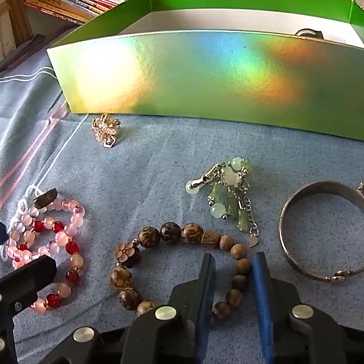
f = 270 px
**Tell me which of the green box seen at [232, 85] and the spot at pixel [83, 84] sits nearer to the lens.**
the green box seen at [232, 85]

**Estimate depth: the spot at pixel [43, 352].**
110 millimeters

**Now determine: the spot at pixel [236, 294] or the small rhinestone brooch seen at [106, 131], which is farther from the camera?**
the small rhinestone brooch seen at [106, 131]

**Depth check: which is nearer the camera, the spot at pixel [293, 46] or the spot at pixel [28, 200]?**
the spot at pixel [293, 46]

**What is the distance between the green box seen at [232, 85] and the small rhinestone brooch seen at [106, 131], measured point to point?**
99 millimeters

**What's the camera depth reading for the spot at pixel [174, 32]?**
152 millimeters

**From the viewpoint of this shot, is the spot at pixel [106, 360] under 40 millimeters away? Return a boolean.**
false

